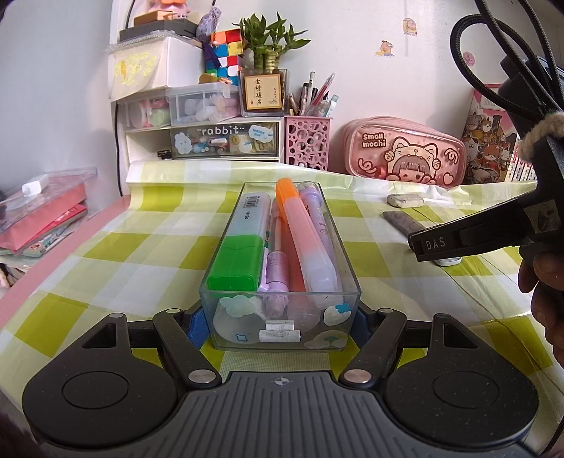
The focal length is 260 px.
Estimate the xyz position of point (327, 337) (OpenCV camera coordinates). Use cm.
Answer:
(2.2, 4.7, 11.7)

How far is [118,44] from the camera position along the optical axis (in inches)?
8.36

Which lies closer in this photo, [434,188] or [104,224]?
[104,224]

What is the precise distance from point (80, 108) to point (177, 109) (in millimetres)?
351

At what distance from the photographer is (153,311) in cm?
15.3

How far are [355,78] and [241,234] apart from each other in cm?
40.5

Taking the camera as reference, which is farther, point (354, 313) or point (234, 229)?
point (234, 229)

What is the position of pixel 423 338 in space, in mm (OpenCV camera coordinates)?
(53, 37, 82)

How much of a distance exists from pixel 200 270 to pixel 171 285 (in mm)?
27

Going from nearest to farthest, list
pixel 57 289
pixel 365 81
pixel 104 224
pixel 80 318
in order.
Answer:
pixel 80 318, pixel 57 289, pixel 104 224, pixel 365 81

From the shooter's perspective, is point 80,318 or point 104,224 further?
point 104,224

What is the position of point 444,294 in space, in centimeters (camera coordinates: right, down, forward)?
(12.3, 4.3, 16.7)

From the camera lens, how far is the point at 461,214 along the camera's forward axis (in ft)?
1.001

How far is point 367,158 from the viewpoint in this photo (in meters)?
0.376

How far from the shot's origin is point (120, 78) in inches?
9.31

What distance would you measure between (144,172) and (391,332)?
307mm

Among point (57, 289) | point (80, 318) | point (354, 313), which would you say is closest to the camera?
point (354, 313)

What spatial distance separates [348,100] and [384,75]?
89 mm

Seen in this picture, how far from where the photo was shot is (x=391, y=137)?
0.353 m

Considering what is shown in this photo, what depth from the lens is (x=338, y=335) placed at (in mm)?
117

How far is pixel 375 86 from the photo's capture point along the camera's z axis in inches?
15.48

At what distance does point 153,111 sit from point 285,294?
313 mm

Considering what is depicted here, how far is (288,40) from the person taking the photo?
0.340 meters
